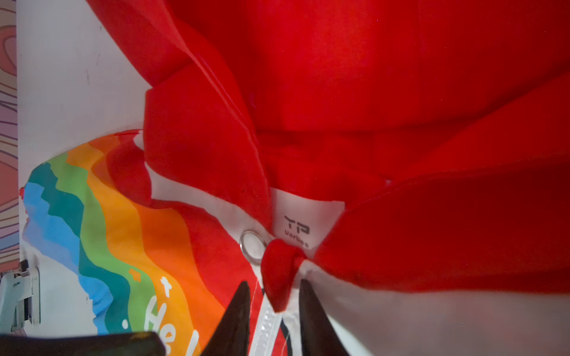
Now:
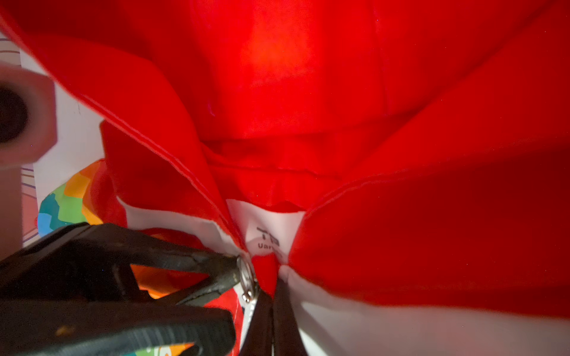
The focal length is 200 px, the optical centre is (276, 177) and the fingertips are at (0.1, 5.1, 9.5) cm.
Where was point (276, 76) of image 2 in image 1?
[329, 77]
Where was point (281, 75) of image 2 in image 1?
[335, 76]
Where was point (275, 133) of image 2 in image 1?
[320, 128]
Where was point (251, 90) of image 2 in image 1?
[303, 86]
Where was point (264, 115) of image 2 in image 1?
[313, 111]
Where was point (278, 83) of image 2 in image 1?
[330, 83]
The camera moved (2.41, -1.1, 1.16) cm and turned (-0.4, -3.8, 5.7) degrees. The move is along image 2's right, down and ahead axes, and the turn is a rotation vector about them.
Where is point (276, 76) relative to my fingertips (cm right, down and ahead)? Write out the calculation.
Same point in image 1: (329, 77)
Lens distortion: small
Corrected for the turn = (329, 77) rotated by (0.4, 3.8, -5.7) degrees = (333, 68)
Shift in x = 333 - 276 = 57 px
Pixels from centre = 333 - 276 = 57 px
Depth = (focal length · move right - pixels from centre · move ahead) / shift = (200 · 2.41 - 57 · 1.16) / 57 = (482 - 66.12) / 57 = 415.88 / 57 = 7.3 cm
Right of the camera ≈ 0.0 cm
Down from the camera ≈ -3.5 cm
Offset = (right, down, depth) - fingertips = (0.0, -3.5, 7.3) - (0.1, 5.1, 9.5) = (-0.1, -8.6, -2.2) cm
Would closing now pinch that exact spot? no
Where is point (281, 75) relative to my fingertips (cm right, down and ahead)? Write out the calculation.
Same point in image 1: (335, 76)
Lens distortion: small
Corrected for the turn = (335, 76) rotated by (0.4, 3.8, -5.7) degrees = (339, 66)
Shift in x = 339 - 281 = 58 px
Pixels from centre = 339 - 276 = 63 px
Depth = (focal length · move right - pixels from centre · move ahead) / shift = (200 · 2.41 - 63 · 1.16) / 58 = (482 - 73.08) / 58 = 408.92 / 58 = 7.1 cm
Right of the camera ≈ 0.2 cm
Down from the camera ≈ -3.4 cm
Offset = (right, down, depth) - fingertips = (0.2, -3.4, 7.1) - (0.1, 5.1, 9.5) = (0.1, -8.5, -2.4) cm
Would closing now pinch that exact spot? no
